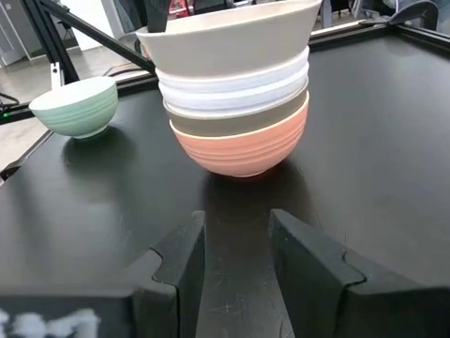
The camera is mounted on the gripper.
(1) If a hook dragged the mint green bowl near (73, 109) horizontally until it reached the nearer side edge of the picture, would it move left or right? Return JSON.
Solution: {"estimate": "left"}
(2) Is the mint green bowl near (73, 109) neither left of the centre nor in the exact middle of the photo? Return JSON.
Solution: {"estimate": "no"}
